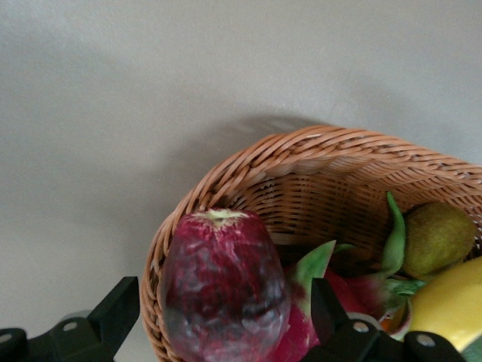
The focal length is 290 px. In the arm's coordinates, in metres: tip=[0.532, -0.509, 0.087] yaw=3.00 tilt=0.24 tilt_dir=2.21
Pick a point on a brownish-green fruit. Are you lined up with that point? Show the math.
Brownish-green fruit: pixel (437, 237)
Spot straight below the gripper: (225, 294)
Error right in the image ~ 0.177 m
Error up in the image ~ -0.003 m
Image right, in the arm's axes = (cos(yaw), sin(yaw)) = (cos(3.00), sin(3.00)) = (-0.990, 0.141)
Image up, in the arm's axes = (-sin(yaw), cos(yaw)) = (-0.141, -0.990)
Move = error right * image right + error up * image up = 0.177 * (-0.990, 0.141) + (-0.003) * (-0.141, -0.990) = (-0.175, 0.028) m
New position = tip + move = (0.532, -0.509) + (-0.175, 0.028) = (0.357, -0.481) m
Length of the move = sqrt((-0.175)**2 + 0.028**2) = 0.177 m
Lined up (within 0.02 m)? 0.177 >= 0.02, so no
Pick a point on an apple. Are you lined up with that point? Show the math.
Apple: pixel (222, 295)
Spot straight below the gripper: (225, 294)
Error right in the image ~ -0.004 m
Error up in the image ~ 0.018 m
Image right, in the arm's axes = (cos(yaw), sin(yaw)) = (cos(3.00), sin(3.00)) = (-0.990, 0.141)
Image up, in the arm's axes = (-sin(yaw), cos(yaw)) = (-0.141, -0.990)
Move = error right * image right + error up * image up = -0.004 * (-0.990, 0.141) + 0.018 * (-0.141, -0.990) = (0.001, -0.018) m
New position = tip + move = (0.532, -0.509) + (0.001, -0.018) = (0.533, -0.527) m
Length of the move = sqrt(0.001**2 + (-0.018)**2) = 0.018 m
Lined up (within 0.02 m)? 0.018 < 0.02, so yes
